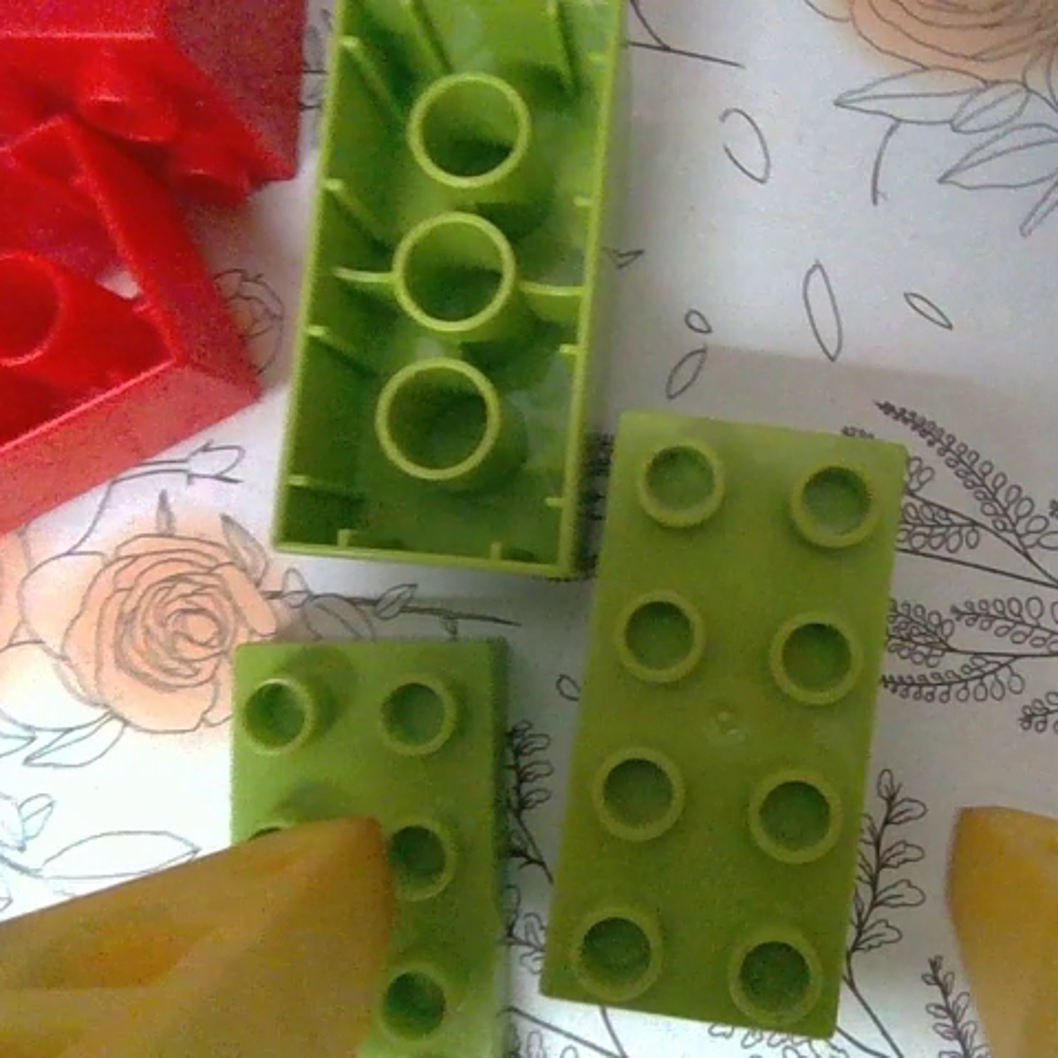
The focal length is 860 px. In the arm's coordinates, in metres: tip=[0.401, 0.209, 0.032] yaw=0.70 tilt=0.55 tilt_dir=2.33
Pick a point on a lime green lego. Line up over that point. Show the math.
Lime green lego: at (704, 880)
Where the gripper would land: (669, 856)
Error right in the image ≈ 0.003 m
Error up in the image ≈ -0.001 m
Image right, in the arm's axes = (cos(yaw), sin(yaw)) = (cos(0.70), sin(0.70)) = (0.765, 0.644)
Image up, in the arm's axes = (-sin(yaw), cos(yaw)) = (-0.644, 0.765)
Move = error right * image right + error up * image up = 0.003 * (0.765, 0.644) + (-0.001) * (-0.644, 0.765) = (0.003, 0.001) m
Target = tip + move = (0.401, 0.209) + (0.003, 0.001) = (0.404, 0.210) m
Length of the move = sqrt(0.003^2 + 0.001^2) = 0.003 m
Lined up already (within 0.02 m)? 0.003 < 0.02, so yes
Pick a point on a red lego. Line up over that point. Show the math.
Red lego: at (95, 351)
Where the gripper would land: (669, 856)
Error right in the image ≈ -0.065 m
Error up in the image ≈ 0.058 m
Image right, in the arm's axes = (cos(yaw), sin(yaw)) = (cos(0.70), sin(0.70)) = (0.765, 0.644)
Image up, in the arm's axes = (-sin(yaw), cos(yaw)) = (-0.644, 0.765)
Move = error right * image right + error up * image up = -0.065 * (0.765, 0.644) + 0.058 * (-0.644, 0.765) = (-0.087, 0.003) m
Target = tip + move = (0.401, 0.209) + (-0.087, 0.003) = (0.314, 0.212) m
Length of the move = sqrt((-0.087)^2 + 0.003^2) = 0.087 m
Lined up already (within 0.02 m)? 0.087 >= 0.02, so no
